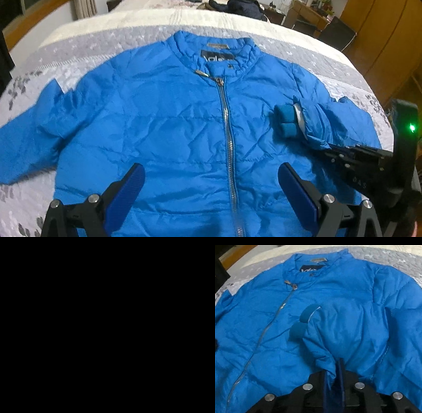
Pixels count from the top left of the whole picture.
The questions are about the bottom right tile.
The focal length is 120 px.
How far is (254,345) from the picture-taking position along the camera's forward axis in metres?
0.187

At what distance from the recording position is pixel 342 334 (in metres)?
0.120

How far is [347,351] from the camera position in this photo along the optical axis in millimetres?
117

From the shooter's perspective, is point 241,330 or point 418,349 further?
point 241,330

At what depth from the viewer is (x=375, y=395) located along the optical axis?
6.1 cm

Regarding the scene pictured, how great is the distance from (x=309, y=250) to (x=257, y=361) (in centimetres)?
40.0

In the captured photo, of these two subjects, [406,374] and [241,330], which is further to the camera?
[241,330]

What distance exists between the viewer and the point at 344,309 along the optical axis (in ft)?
0.418

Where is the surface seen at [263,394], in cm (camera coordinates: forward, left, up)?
(12.3, 6.8, -7.7)

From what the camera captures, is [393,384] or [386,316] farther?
[386,316]

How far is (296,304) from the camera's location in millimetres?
210

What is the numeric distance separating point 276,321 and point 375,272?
0.627 feet

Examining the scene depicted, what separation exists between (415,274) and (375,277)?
0.387 feet

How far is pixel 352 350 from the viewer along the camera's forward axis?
11.7cm

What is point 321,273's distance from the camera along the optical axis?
0.774ft

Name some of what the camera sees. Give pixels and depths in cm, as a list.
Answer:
- folded-in sleeve (323, 338): 12.1 cm

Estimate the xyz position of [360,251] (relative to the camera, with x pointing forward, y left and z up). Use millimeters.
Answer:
(283, -111, 217)

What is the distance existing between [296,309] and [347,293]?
0.086 m
